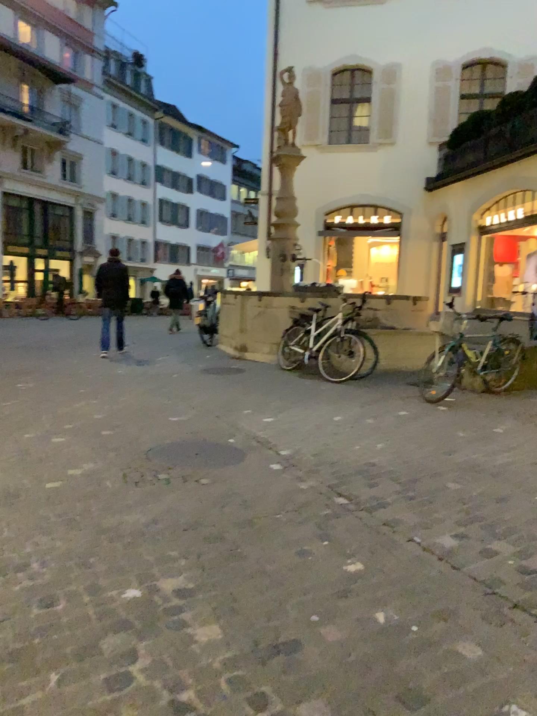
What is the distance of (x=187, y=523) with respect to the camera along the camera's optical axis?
316cm

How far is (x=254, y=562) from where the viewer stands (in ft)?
9.04

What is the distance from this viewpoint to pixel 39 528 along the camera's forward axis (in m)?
2.99

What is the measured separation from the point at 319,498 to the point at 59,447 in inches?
79.1

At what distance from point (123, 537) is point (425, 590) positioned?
1.45 m

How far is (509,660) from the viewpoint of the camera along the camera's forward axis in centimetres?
211

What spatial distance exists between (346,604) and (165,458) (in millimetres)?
2162

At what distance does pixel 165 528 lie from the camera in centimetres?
307

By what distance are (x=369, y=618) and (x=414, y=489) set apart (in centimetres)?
161

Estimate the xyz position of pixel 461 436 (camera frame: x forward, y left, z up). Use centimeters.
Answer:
(498, -163, -73)

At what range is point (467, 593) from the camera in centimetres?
256

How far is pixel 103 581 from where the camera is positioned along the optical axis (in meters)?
2.50

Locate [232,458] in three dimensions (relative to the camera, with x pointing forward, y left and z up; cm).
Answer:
(438, 26, -80)

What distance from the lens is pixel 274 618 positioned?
2291 mm

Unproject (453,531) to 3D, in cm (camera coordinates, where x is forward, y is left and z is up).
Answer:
(320, -101, -98)

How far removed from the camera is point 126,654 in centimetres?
203

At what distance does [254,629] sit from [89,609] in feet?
2.12
